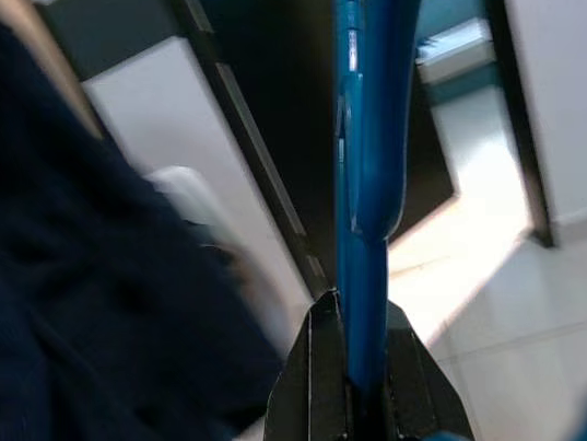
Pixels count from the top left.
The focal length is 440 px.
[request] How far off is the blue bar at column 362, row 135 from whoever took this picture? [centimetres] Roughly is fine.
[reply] 6 cm
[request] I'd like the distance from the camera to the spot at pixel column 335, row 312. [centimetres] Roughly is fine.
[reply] 9 cm
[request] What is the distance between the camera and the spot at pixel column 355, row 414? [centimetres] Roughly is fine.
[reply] 7 cm
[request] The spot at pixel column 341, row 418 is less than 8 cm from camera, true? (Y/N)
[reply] Y
